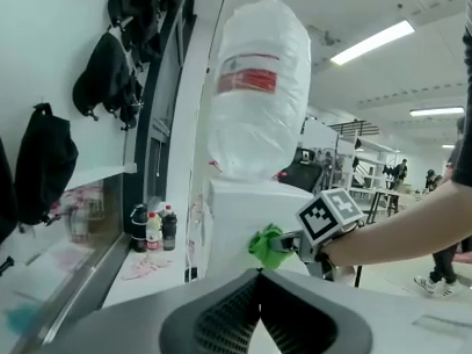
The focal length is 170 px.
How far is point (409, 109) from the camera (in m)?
2.99
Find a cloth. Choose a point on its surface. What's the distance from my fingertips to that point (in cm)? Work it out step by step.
Where the fingertips would meet: at (268, 263), depth ≈ 11.0 cm
Cloth: at (271, 258), depth ≈ 37.3 cm
Forward = object depth − fingertip depth = 37.3 − 11.0 = 26.3 cm
Right of the fingertips ≈ 2.7 cm
Down from the fingertips ≈ 11.6 cm
Total distance = √(forward² + right² + down²) = √(26.3² + 2.7² + 11.6²) = 28.9 cm
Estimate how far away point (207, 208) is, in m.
0.42
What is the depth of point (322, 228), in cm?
24.9
